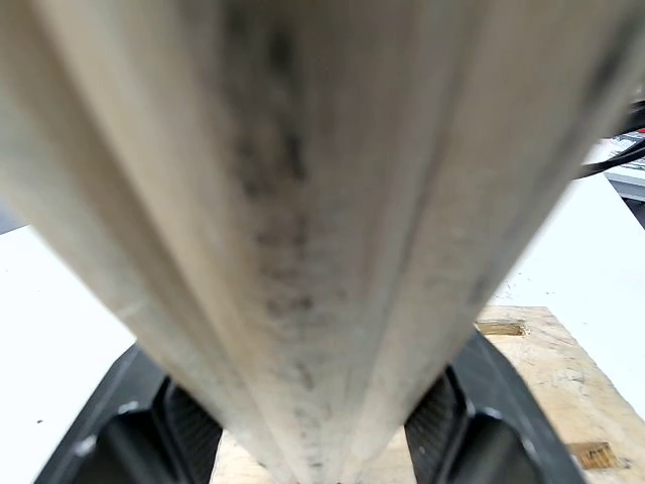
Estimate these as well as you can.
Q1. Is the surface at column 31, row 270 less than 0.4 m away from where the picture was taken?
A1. yep

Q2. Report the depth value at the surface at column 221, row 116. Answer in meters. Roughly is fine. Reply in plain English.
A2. 0.03 m.

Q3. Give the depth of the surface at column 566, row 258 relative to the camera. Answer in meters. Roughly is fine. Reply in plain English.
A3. Estimated at 0.35 m.

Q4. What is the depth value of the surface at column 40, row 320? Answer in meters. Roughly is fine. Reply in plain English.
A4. The camera is 0.22 m from the surface at column 40, row 320.

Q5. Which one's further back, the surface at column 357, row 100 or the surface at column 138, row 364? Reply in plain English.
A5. The surface at column 138, row 364, I'd say.

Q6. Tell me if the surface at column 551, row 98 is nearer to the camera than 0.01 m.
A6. nope

